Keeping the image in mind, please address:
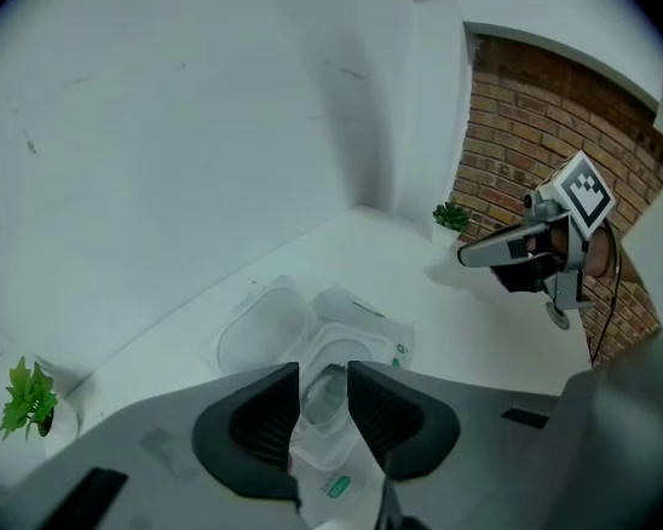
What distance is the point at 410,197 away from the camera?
26.02 inches

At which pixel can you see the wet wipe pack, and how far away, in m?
(367, 330), 0.144 m

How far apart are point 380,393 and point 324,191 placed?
0.348 meters

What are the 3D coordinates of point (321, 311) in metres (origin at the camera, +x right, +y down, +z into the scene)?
(-0.009, 0.042, 0.163)

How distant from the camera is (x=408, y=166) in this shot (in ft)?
1.969

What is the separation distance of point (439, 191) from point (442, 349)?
1.988ft

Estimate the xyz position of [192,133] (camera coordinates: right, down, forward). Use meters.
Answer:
(-0.144, -0.143, 0.141)

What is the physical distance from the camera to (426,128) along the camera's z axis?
19.56 inches

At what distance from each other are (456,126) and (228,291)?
2.602 ft

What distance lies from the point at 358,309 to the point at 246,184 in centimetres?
21.1

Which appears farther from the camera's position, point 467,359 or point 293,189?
point 293,189

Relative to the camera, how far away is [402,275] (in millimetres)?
267

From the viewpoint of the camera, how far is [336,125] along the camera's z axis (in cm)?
30.0

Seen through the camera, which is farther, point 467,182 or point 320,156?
point 467,182

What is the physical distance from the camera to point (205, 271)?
0.218 metres

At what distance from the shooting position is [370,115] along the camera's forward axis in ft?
1.182

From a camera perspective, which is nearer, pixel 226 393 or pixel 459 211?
pixel 226 393

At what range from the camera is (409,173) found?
61.4cm
